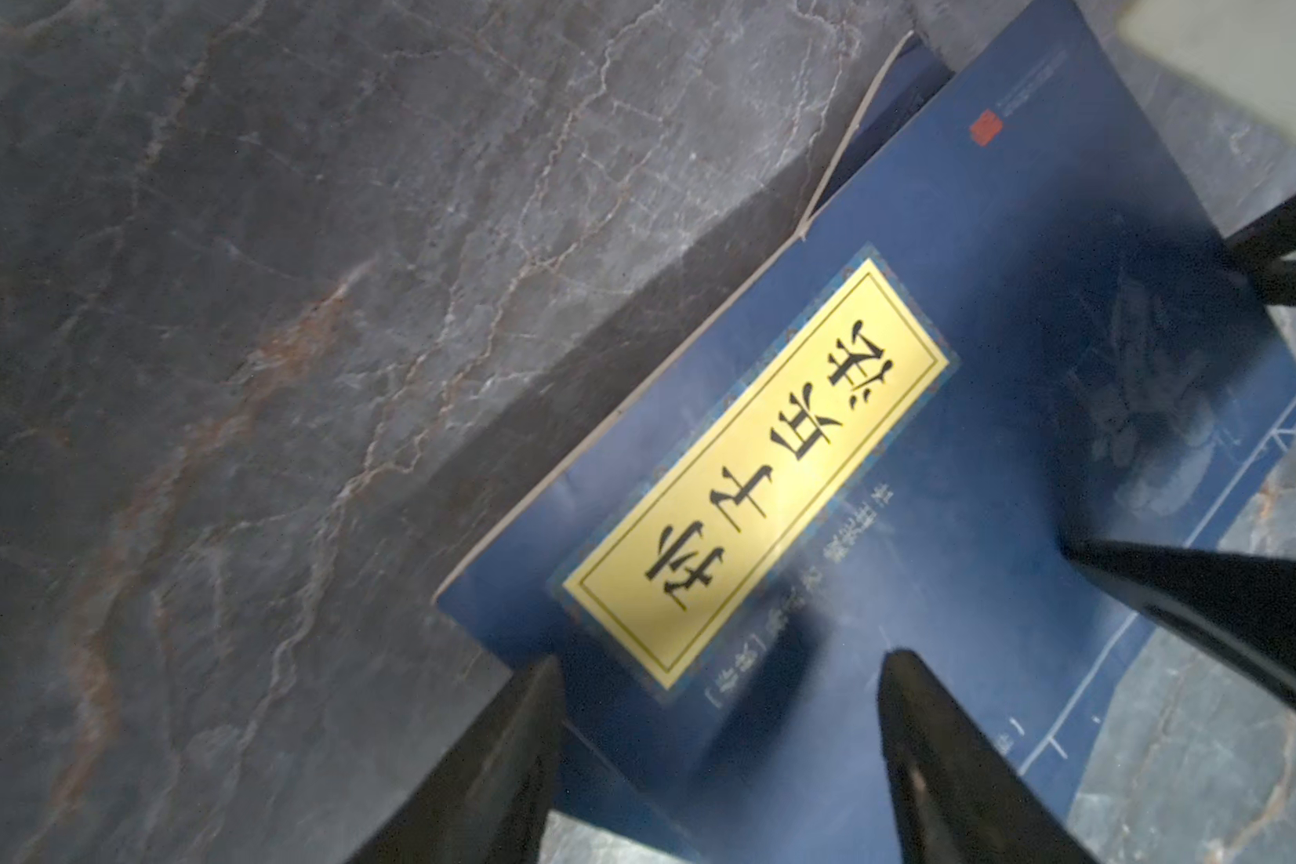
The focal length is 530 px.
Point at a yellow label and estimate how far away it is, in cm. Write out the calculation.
Location: (710, 528)
Opposite edges: (614, 637), (913, 314)
Apparent size = sqrt((913 - 614)^2 + (637 - 314)^2) = 440 px
Physical size ≈ 9.1 cm
Depth = focal length * physical size / apparent size = 530 * 9.1 / 440 = 11.0 cm
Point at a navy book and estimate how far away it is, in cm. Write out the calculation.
Location: (992, 368)
Opposite edges: (715, 313), (1126, 666)
Apparent size = sqrt((1126 - 715)^2 + (666 - 313)^2) = 542 px
Physical size ≈ 12.9 cm
Depth = focal length * physical size / apparent size = 530 * 12.9 / 542 = 12.6 cm
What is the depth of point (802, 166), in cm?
14.4
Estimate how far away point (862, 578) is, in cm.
11.6
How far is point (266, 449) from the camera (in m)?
0.12
